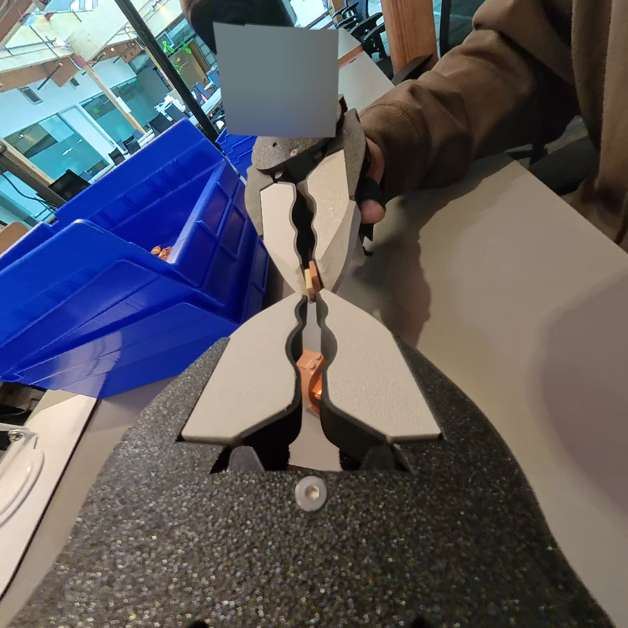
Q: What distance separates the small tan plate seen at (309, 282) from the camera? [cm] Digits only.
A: 14.3
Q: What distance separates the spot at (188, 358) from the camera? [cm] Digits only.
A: 28.9
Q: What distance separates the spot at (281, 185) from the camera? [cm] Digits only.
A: 18.1
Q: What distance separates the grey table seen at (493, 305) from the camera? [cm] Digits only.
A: 20.1
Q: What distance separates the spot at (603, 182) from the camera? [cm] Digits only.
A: 21.7
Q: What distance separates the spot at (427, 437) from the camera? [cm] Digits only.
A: 6.3
